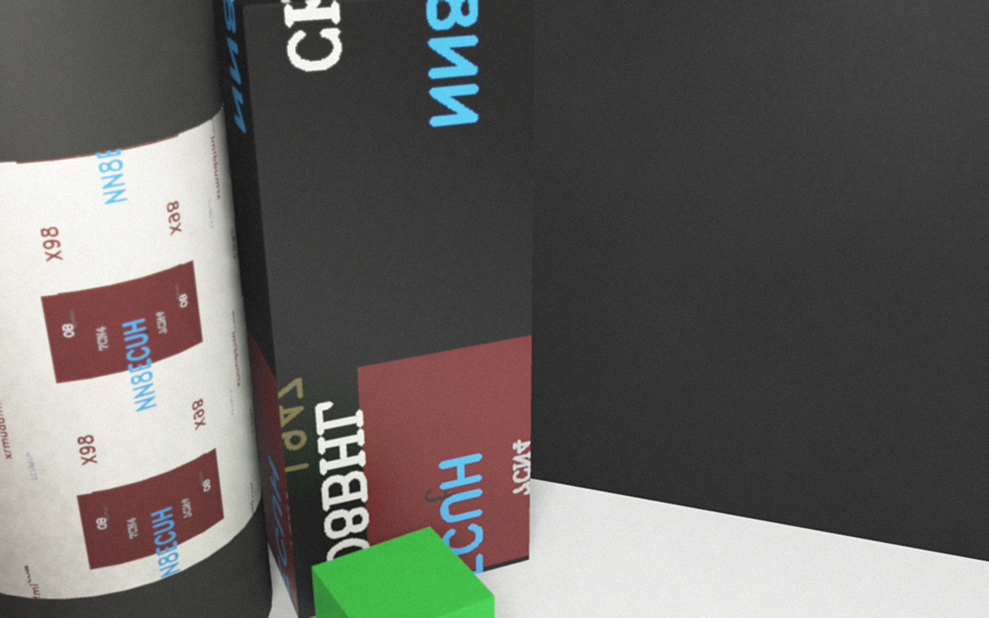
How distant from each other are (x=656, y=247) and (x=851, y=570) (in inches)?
12.42

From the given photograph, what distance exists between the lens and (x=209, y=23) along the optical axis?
271 mm

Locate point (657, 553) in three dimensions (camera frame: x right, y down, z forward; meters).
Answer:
(0.054, 0.081, 0.369)

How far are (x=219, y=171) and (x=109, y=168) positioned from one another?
36mm

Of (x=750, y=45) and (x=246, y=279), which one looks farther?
(x=750, y=45)

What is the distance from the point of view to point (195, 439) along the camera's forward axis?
0.29 meters

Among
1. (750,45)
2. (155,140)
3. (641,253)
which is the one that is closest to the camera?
(155,140)

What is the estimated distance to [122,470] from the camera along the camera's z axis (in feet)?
0.91

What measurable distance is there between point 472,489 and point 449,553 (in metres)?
0.04

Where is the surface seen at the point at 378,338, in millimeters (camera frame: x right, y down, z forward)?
(-32, 8, 313)

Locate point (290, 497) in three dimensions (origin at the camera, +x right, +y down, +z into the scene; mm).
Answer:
(-58, 54, 320)

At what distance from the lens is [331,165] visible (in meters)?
0.29

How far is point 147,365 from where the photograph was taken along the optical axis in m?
0.27

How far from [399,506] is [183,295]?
10.1 centimetres

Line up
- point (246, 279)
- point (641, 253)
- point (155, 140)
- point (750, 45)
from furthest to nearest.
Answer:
point (641, 253) > point (750, 45) > point (246, 279) > point (155, 140)

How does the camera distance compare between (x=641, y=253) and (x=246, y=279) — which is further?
(x=641, y=253)

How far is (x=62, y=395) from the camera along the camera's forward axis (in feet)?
0.87

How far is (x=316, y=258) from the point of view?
0.972ft

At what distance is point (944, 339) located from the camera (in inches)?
24.28

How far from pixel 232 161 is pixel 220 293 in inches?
1.82

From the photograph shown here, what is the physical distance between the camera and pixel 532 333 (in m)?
0.70

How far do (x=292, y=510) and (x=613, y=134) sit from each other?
371 mm
